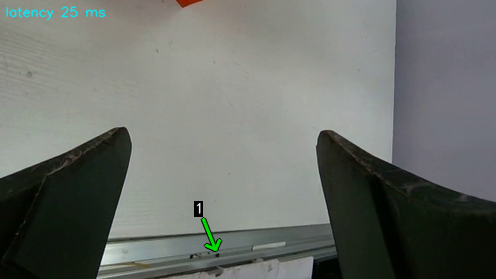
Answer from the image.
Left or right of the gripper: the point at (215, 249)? Left
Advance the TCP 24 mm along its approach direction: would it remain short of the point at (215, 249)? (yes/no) Yes
